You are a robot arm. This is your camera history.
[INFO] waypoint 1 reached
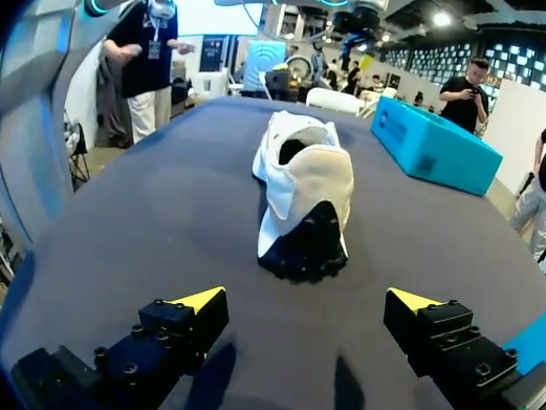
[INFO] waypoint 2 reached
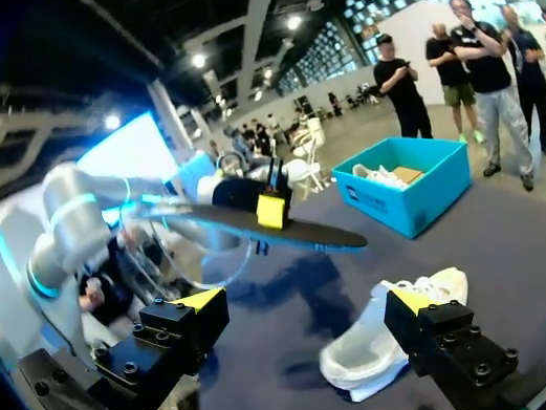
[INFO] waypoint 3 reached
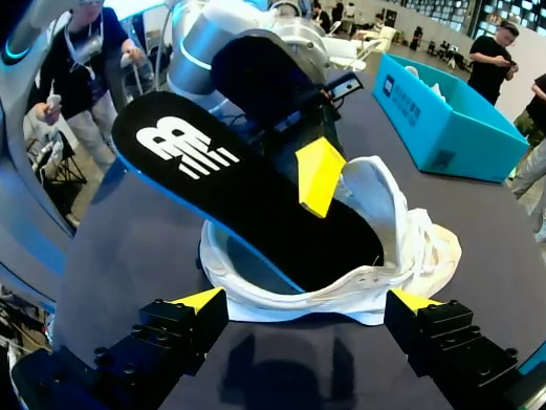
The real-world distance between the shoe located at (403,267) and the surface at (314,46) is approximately ten inches.
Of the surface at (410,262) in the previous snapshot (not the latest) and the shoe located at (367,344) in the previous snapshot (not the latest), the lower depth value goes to the shoe located at (367,344) in the previous snapshot (not the latest).
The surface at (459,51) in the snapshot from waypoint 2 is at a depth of thirty-five inches.
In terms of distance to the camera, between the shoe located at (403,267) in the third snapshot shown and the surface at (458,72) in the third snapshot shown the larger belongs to the surface at (458,72) in the third snapshot shown.
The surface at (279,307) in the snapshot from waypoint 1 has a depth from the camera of seven inches.
